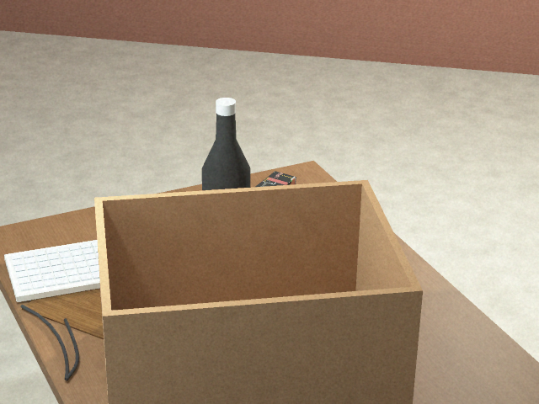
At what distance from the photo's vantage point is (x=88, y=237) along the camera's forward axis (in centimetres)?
202.9

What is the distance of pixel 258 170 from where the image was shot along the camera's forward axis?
3.58 m

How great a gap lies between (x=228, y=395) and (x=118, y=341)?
0.552 ft

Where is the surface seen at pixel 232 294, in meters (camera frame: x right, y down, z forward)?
(-0.056, 0.140, 1.799)

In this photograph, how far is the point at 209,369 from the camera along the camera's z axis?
1500mm

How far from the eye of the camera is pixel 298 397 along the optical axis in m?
1.54

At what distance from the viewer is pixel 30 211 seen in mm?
3343

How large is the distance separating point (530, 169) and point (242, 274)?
2.02m

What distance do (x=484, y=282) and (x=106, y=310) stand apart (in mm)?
1778

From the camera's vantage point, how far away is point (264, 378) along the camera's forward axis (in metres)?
1.52

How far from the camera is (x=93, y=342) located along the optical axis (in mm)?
1766

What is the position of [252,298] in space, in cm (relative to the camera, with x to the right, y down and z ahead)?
(-2.6, 14.7, 180.9)

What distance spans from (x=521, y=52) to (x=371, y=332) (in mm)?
2908

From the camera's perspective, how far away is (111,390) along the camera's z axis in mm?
1491

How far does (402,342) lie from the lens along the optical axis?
1529mm

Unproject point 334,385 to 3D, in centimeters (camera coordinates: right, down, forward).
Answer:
(8.5, 24.0, 154.6)

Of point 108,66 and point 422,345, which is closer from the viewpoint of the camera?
point 422,345

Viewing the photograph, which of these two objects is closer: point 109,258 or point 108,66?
point 109,258

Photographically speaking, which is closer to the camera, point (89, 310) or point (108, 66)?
point (89, 310)

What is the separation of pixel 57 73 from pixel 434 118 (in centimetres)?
133.8

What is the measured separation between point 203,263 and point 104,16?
2858 mm
